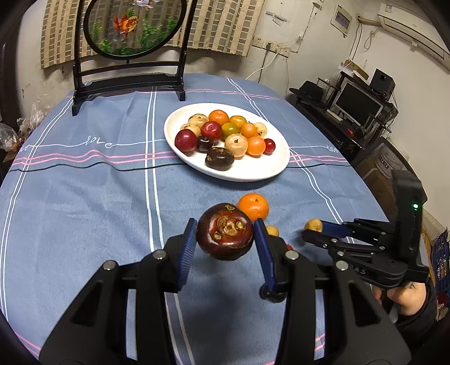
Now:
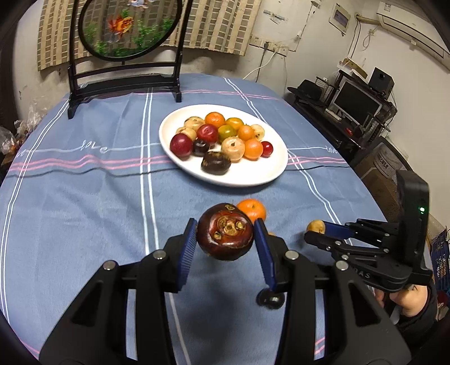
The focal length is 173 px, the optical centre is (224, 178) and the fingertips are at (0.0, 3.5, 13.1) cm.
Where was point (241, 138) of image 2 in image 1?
[244, 135]
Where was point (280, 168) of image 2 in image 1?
[282, 165]
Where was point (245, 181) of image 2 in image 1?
[248, 176]
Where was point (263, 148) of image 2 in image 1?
[266, 145]
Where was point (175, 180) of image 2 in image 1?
[179, 175]
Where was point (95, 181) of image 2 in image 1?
[100, 175]
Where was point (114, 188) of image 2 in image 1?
[119, 182]
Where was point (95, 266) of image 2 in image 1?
[97, 260]
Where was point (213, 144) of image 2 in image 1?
[216, 141]
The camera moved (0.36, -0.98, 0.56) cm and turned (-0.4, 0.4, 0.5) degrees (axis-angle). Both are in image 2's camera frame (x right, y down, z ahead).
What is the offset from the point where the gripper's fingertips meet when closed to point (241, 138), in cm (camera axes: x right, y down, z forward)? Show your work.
Same point in image 1: (244, 135)
Lens distortion: small
Without the rotation = (244, 135) rotated by (0.4, -0.4, -0.5) degrees = (242, 134)
Disparity in y = 134 − 138 = -4 px, too small to triangulate
Estimated depth ≈ 35.1 cm
Right of the camera ≈ 3.4 cm
Down from the camera ≈ -8.3 cm
From the fingertips = (right, down, depth) − fingertips = (3.4, -8.3, 35.1) − (0.0, 3.5, 13.1) = (3.4, -11.8, 22.0) cm
Would the fingertips close on that exact spot? no
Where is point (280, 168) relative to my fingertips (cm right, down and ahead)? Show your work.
Same point in image 1: (282, 165)
Lens distortion: small
Without the rotation = (282, 165) rotated by (0.4, -0.4, -0.5) degrees = (281, 163)
Disparity in y = 163 − 168 = -5 px, too small to triangulate
Estimated depth ≈ 29.8 cm
Right of the camera ≈ 10.0 cm
Down from the camera ≈ -1.7 cm
From the fingertips = (right, down, depth) − fingertips = (10.0, -1.7, 29.8) − (0.0, 3.5, 13.1) = (10.0, -5.2, 16.7) cm
Would the fingertips close on that exact spot? no
